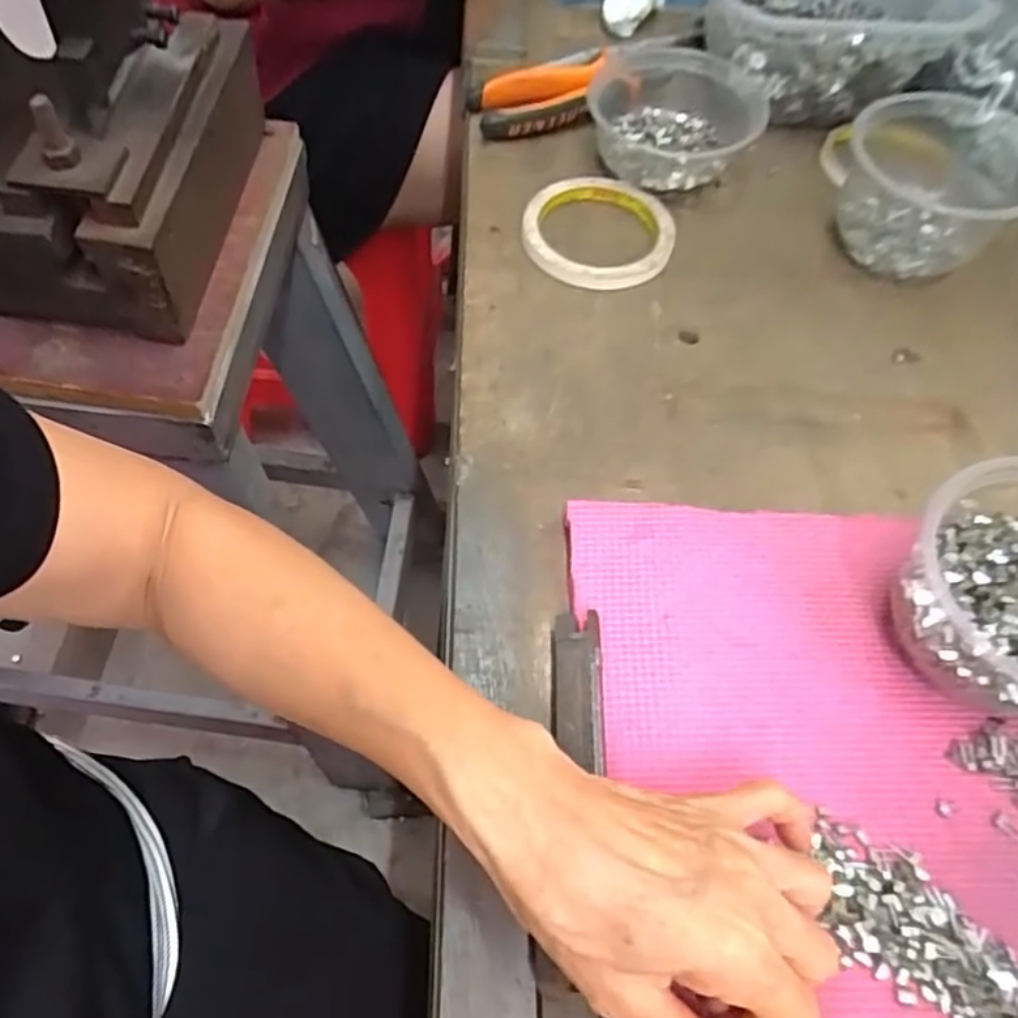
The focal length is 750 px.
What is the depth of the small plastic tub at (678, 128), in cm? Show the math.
Endpoints: (588, 109), (769, 109)
Real size ≈ 12.6 cm
Apparent size = 769 - 588 = 181 px
Distance from the camera = focal length × real size / apparent size = 750 × 12.6 / 181 = 52.2 cm
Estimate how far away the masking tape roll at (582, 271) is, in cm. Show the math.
Endpoints: (521, 234), (675, 234)
Real size ≈ 10.2 cm
Apparent size = 675 - 521 = 154 px
Distance from the camera = focal length × real size / apparent size = 750 × 10.2 / 154 = 49.7 cm
